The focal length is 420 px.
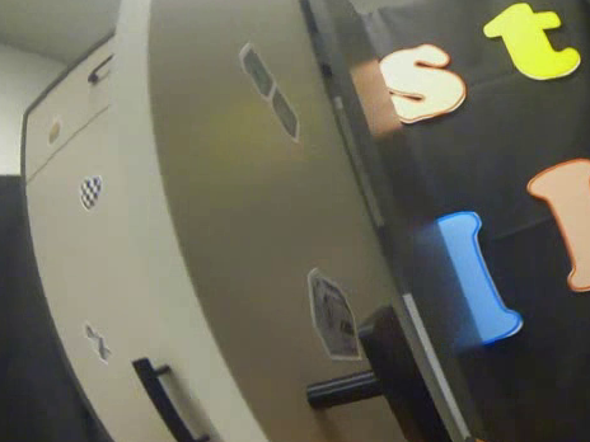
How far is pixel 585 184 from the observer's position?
0.67 meters

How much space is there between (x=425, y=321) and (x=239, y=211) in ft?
0.64

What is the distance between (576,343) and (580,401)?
16.2 centimetres

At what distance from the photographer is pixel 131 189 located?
0.11 meters

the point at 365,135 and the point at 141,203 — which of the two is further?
the point at 365,135

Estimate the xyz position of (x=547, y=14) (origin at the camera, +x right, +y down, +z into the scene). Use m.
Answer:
(0.545, -0.625, 0.761)

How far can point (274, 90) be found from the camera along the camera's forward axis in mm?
214

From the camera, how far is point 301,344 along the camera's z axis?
13.8 centimetres

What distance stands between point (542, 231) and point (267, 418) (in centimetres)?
77.2

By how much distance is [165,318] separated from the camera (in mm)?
106

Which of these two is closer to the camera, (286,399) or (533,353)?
(286,399)

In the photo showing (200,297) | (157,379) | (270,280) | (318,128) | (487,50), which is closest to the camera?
(200,297)

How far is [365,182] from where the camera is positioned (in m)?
0.30

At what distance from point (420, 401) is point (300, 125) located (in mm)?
187

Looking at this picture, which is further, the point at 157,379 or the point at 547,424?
the point at 547,424

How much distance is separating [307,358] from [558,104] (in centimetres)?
87.5

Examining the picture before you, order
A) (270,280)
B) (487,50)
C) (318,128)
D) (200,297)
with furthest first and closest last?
1. (487,50)
2. (318,128)
3. (270,280)
4. (200,297)

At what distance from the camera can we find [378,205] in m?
0.30

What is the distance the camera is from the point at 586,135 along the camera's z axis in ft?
2.26

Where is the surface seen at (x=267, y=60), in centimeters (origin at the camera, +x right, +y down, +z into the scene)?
(-2.3, -10.3, 22.0)

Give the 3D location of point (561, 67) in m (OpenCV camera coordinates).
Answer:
(0.557, -0.432, 0.732)

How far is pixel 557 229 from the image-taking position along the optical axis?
26.89 inches

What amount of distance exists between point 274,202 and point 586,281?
76.1cm
